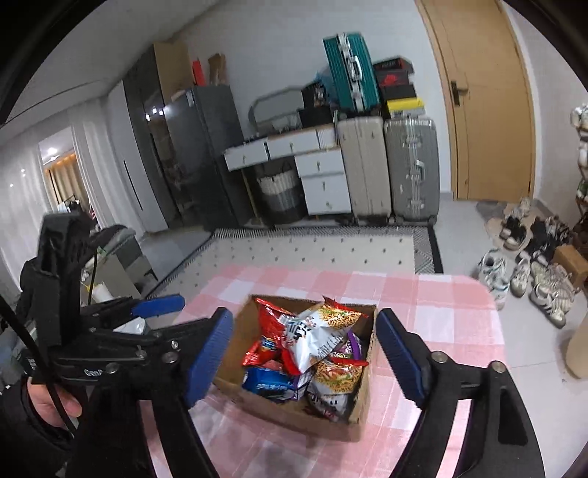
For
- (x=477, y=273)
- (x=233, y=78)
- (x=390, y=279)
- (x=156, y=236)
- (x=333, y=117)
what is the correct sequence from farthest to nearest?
(x=156, y=236), (x=233, y=78), (x=333, y=117), (x=477, y=273), (x=390, y=279)

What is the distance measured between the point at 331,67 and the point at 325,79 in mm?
145

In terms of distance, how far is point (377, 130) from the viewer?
1232mm

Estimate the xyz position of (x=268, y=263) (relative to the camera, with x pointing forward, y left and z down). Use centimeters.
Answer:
(148.6, 24.4, 6.0)

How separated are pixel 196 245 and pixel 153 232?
1.46m

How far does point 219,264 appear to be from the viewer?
1.64 metres

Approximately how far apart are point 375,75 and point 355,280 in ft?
4.73

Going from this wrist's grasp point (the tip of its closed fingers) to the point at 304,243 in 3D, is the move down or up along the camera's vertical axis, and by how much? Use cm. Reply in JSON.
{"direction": "up", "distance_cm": 11.6}

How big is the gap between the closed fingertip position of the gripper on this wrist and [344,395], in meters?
0.12

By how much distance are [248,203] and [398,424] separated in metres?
2.17

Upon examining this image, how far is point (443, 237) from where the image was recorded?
49.98 inches

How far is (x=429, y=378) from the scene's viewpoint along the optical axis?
0.212 ft

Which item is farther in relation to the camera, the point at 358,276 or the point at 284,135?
the point at 284,135

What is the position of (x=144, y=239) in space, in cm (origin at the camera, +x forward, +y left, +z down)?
(289.6, 252.8, -22.9)

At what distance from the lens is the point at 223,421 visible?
0.25m

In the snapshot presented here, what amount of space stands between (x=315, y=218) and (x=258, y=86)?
4.657 ft

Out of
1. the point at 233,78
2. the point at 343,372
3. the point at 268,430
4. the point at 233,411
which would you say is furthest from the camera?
the point at 233,78

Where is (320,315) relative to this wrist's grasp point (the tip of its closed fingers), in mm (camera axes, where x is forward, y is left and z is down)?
(87, -14, 24)

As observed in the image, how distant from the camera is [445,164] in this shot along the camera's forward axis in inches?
61.72

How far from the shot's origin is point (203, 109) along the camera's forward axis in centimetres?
153.1

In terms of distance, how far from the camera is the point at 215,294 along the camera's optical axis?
0.53 m

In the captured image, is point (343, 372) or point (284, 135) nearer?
point (343, 372)

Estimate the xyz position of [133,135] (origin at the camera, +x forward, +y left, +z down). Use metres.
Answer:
(1.962, 2.200, -1.527)

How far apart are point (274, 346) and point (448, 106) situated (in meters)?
2.06

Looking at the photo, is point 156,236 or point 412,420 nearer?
point 412,420

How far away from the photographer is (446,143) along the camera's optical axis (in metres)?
1.46

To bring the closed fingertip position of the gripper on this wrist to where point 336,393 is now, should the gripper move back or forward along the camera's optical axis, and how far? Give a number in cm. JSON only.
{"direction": "forward", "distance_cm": 6.3}
